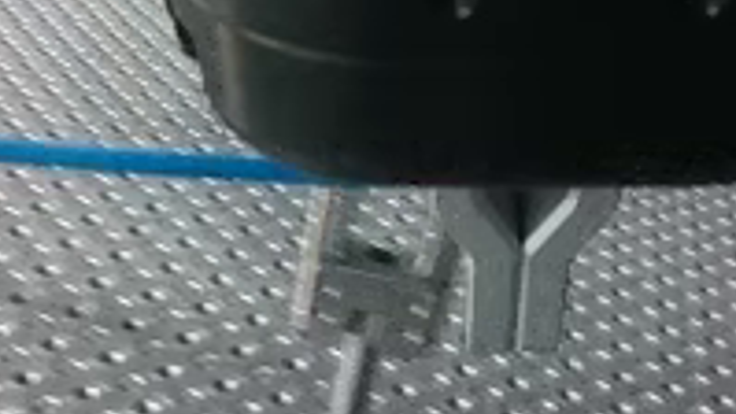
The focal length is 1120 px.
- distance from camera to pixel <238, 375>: 391 mm
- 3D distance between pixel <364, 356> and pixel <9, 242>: 231 mm
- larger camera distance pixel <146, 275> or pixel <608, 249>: pixel <608, 249>
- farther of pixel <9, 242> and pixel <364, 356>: pixel <9, 242>
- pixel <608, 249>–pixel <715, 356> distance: 80 mm
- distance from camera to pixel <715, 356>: 448 mm
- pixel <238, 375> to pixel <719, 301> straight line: 221 mm
